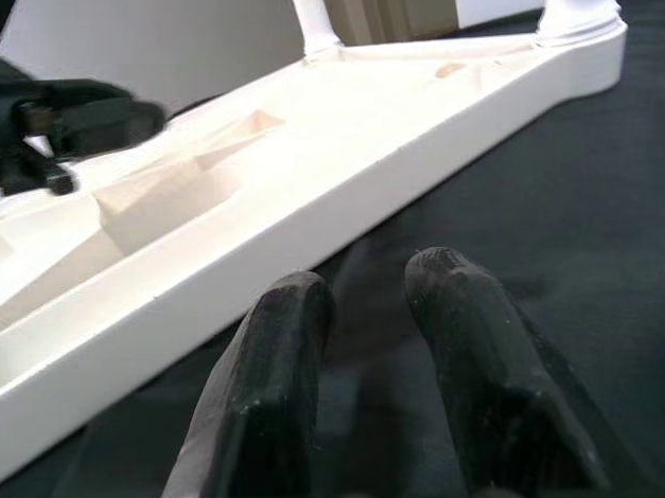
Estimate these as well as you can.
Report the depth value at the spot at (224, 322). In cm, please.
15.9 centimetres
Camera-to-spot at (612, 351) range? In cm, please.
10.8 centimetres
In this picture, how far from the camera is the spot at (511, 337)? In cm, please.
6.4 centimetres
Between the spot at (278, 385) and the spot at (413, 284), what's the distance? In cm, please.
4.4 centimetres
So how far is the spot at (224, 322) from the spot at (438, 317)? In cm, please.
10.1 centimetres
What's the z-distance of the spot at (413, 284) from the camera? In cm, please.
9.6 centimetres
